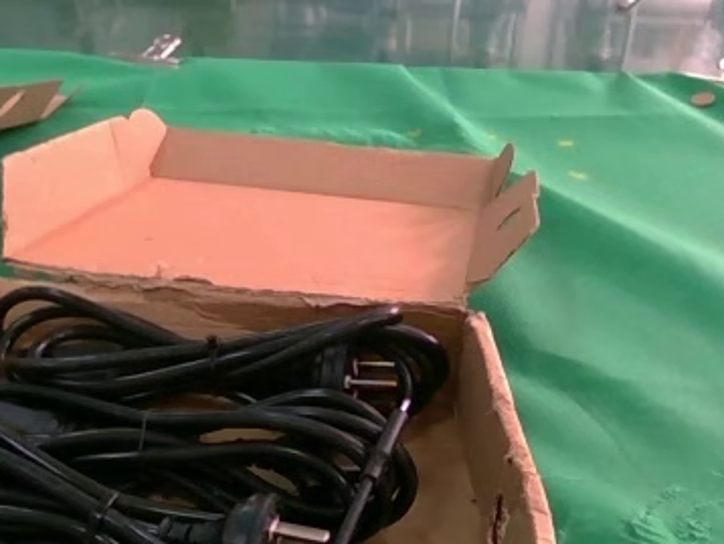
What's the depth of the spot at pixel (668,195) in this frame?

Maybe 52.9cm.

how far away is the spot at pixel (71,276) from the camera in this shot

Maybe 36.7cm.

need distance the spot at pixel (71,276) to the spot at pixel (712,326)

32.1cm

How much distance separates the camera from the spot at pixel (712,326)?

The camera is 41.4cm from the spot at pixel (712,326).

